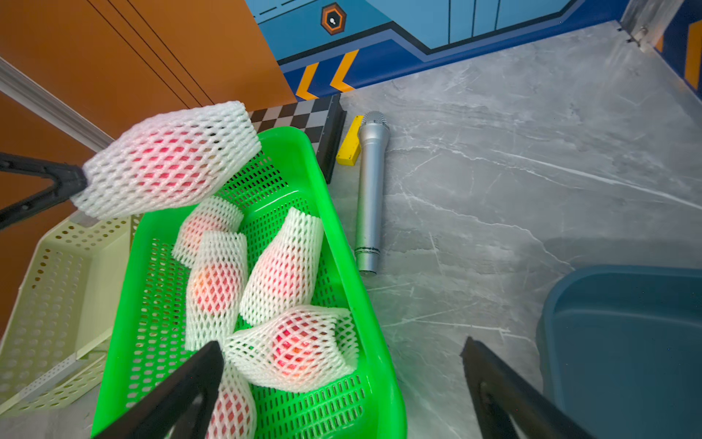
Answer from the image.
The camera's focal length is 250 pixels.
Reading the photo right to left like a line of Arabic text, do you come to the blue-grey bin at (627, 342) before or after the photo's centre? Before.
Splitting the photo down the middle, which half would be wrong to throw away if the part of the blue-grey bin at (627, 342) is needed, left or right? Right.
